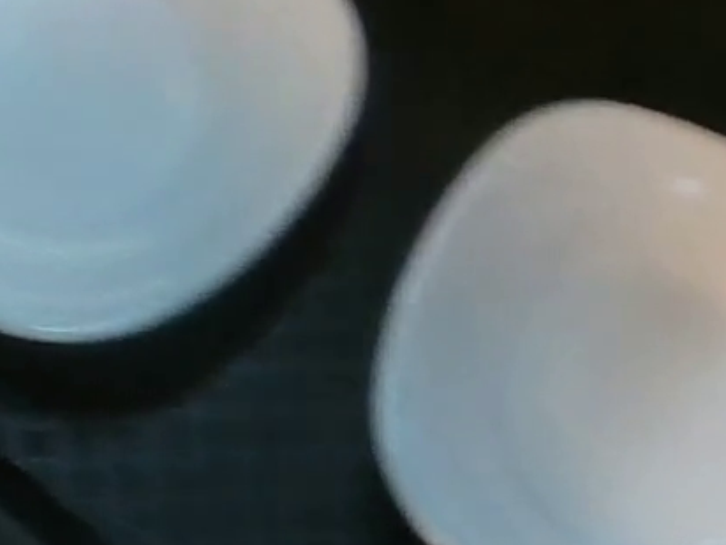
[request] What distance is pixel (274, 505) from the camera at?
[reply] 36.9 cm
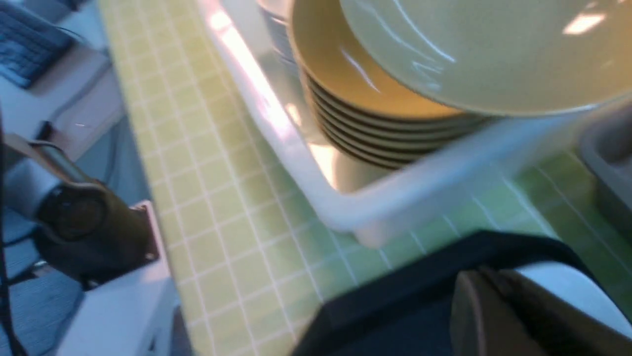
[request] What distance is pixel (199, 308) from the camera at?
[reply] 47.2 cm
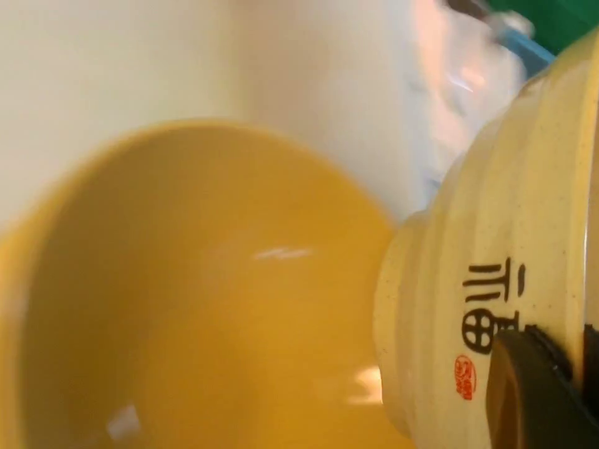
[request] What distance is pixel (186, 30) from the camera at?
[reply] 37.2 cm
